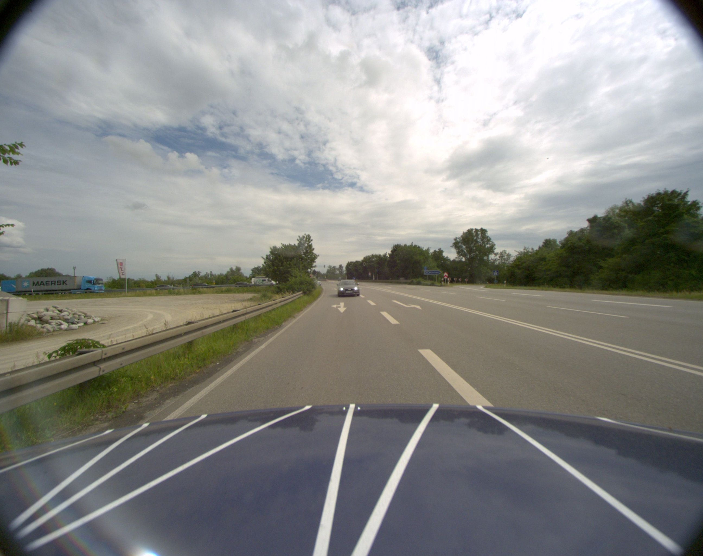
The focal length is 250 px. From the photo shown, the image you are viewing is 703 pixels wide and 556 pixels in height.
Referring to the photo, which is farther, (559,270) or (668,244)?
(559,270)

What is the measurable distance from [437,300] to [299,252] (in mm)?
28047

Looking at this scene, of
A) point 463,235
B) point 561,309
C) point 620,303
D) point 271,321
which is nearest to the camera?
point 271,321

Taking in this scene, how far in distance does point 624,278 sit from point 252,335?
33519 millimetres

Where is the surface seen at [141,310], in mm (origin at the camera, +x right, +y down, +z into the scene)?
(-23809, 3335, 27770)

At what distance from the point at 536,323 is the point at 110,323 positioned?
92.4 ft

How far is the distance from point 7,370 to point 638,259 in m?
41.4

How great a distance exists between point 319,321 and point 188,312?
22.1 meters

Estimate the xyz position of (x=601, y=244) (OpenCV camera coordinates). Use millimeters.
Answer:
(29820, -4309, 29596)

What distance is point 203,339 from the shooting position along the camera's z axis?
4892 millimetres

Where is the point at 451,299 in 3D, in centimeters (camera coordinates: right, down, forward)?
(626, 122, 1573)

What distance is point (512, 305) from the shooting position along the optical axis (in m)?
11.9

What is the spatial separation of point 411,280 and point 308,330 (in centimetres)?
3922

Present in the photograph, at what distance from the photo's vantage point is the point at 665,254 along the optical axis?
20.6 meters

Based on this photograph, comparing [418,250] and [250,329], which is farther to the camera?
[418,250]

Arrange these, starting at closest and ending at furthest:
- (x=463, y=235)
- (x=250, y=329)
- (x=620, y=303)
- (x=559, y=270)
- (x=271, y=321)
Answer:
(x=250, y=329) < (x=271, y=321) < (x=620, y=303) < (x=559, y=270) < (x=463, y=235)

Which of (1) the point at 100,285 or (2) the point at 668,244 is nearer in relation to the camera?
(2) the point at 668,244

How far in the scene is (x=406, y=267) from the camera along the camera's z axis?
53629 mm

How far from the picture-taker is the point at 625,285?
78.7 ft

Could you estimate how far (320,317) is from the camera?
35.8ft

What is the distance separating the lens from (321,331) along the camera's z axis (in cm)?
783

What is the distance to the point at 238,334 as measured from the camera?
22.0 ft

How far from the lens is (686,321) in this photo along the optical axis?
7.31m
